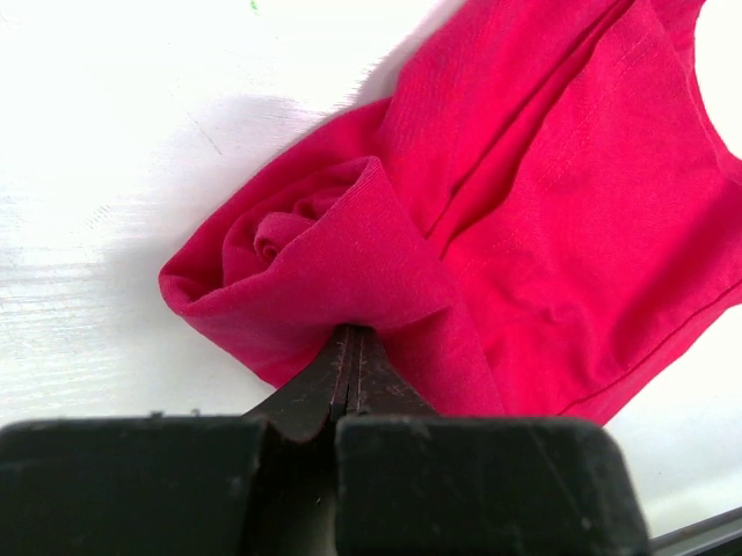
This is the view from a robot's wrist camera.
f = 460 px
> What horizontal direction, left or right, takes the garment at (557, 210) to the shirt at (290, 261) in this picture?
left
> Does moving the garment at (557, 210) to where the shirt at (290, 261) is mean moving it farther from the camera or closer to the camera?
closer
